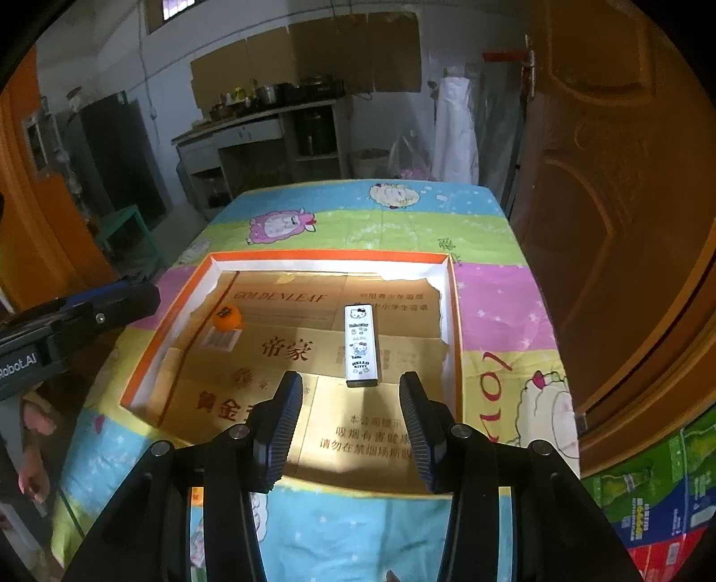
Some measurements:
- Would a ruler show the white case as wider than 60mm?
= no
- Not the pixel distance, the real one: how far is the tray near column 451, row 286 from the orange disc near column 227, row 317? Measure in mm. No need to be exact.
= 226
